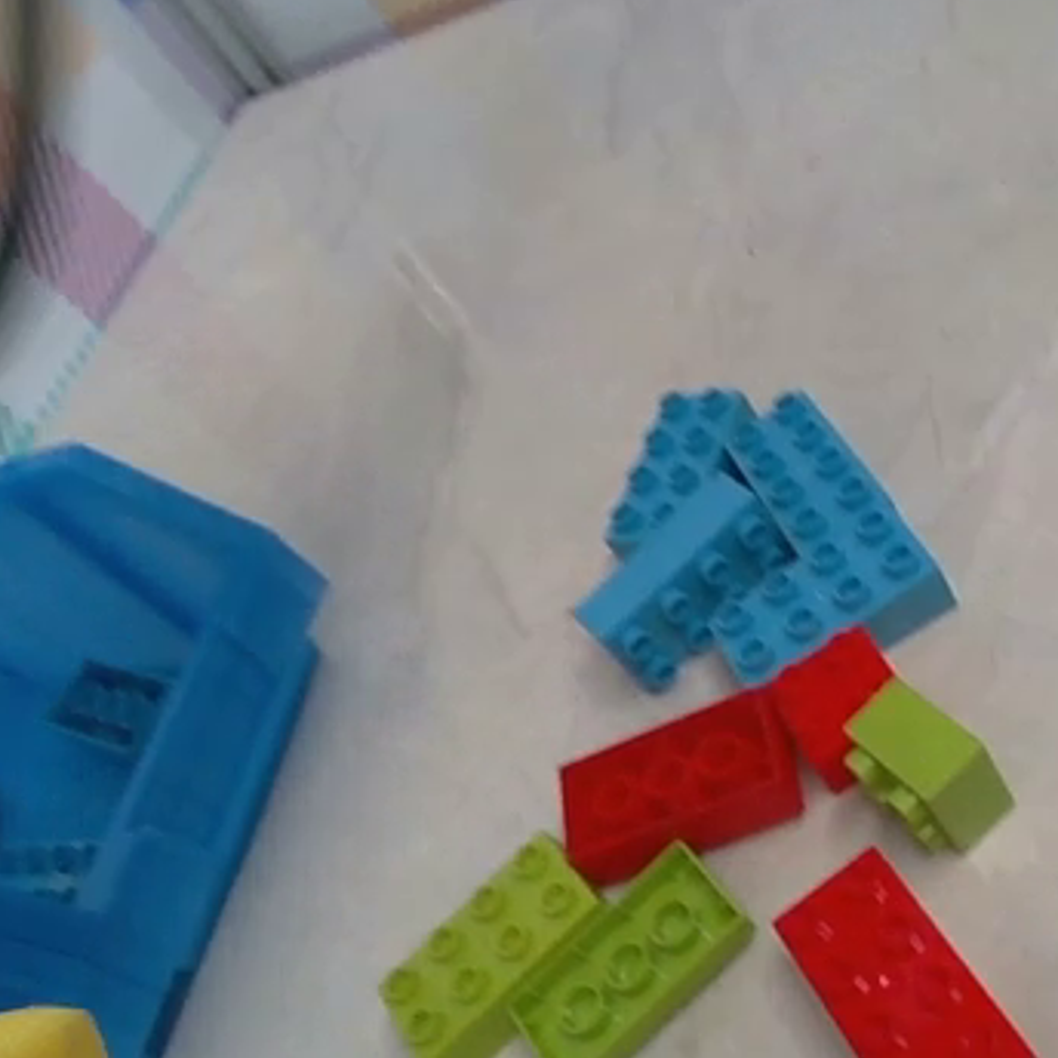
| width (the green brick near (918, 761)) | 1 inch |
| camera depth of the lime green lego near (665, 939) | 12 inches |
